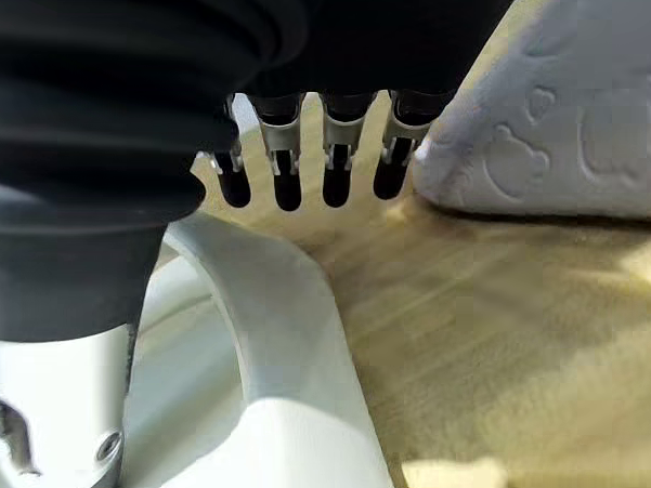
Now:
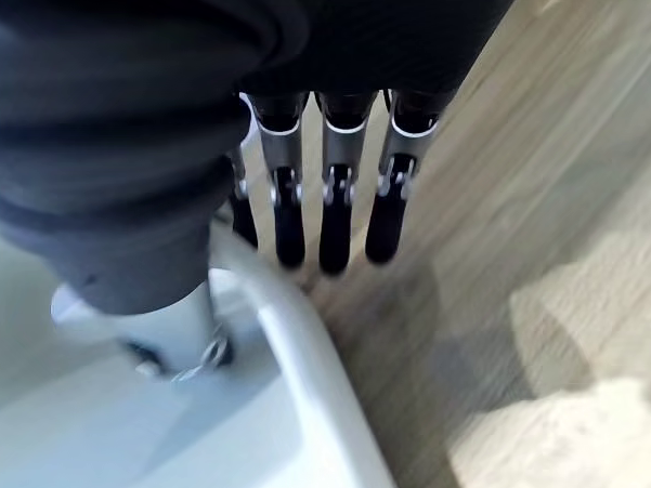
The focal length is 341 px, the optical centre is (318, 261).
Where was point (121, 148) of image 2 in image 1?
on the gripper
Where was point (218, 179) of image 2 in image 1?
on the gripper
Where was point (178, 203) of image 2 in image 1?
on the gripper
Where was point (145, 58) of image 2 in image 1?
on the gripper
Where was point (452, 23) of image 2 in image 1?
on the gripper
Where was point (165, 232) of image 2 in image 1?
on the gripper
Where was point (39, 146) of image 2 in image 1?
on the gripper
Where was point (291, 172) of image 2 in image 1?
on the gripper
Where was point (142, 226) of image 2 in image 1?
on the gripper
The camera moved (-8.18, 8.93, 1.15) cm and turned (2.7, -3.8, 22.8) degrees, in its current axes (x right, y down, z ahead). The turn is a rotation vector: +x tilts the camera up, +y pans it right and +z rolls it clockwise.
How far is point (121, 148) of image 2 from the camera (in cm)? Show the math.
Match in image 1: it moves with the camera, so can't triangulate
Estimated depth ≈ 5.2 cm
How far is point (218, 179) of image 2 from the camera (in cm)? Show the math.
Match in image 1: it moves with the camera, so can't triangulate
Estimated depth ≈ 6.8 cm
